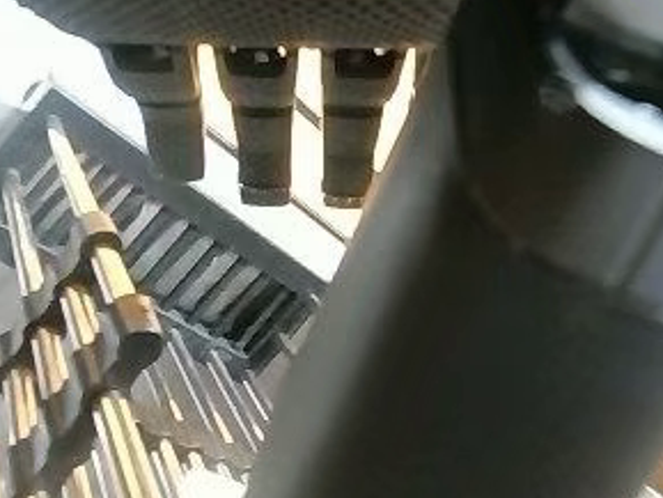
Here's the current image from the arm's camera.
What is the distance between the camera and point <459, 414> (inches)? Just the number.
2.1
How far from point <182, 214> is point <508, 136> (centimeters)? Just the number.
35.9
